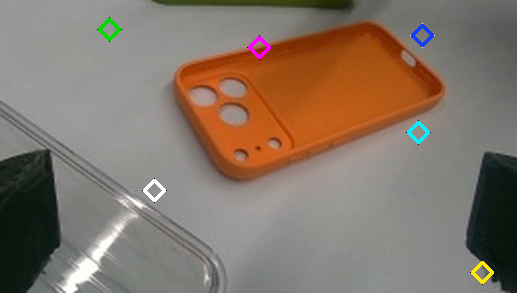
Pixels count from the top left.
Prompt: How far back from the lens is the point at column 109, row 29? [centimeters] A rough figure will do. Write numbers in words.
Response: twenty-six centimetres

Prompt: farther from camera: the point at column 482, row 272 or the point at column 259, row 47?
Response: the point at column 259, row 47

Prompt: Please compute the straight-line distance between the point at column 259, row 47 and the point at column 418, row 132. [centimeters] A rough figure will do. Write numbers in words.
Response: eleven centimetres

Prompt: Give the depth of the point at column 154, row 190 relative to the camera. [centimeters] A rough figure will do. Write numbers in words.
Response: twenty centimetres

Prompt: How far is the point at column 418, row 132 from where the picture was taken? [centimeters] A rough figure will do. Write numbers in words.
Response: twenty-five centimetres

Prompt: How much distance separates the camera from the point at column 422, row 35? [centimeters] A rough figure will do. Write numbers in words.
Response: thirty-one centimetres

